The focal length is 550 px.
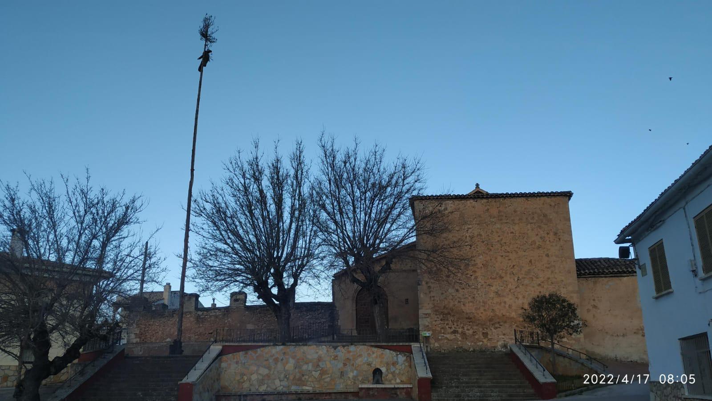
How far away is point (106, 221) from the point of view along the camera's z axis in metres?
18.2

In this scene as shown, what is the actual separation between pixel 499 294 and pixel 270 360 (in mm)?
10324

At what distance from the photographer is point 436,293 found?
944 inches

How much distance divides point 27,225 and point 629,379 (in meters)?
20.6

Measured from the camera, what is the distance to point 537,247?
24.3m

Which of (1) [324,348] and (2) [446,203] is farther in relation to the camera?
(2) [446,203]

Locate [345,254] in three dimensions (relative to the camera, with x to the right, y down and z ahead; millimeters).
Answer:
(-400, 2141, 21922)

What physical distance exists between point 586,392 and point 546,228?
8.83 m

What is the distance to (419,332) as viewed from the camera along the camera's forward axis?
23.7 m

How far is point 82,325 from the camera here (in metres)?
16.5

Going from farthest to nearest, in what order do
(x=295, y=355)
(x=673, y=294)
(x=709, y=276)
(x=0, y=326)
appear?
(x=295, y=355), (x=0, y=326), (x=673, y=294), (x=709, y=276)

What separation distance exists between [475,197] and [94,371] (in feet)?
55.3

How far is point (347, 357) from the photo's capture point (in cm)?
1977

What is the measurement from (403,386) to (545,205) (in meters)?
11.0

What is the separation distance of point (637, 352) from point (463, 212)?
944 cm

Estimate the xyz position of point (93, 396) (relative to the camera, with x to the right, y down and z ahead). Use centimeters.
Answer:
(-841, 629, 1761)

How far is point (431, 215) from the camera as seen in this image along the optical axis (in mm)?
23766

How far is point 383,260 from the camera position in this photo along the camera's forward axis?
25.8 m

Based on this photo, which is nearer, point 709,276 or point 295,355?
point 709,276

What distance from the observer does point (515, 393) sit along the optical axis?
17.5m

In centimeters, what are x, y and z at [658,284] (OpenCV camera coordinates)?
(713, 197, 1292)

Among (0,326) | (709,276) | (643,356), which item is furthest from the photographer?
(643,356)

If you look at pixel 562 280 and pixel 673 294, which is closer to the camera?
pixel 673 294
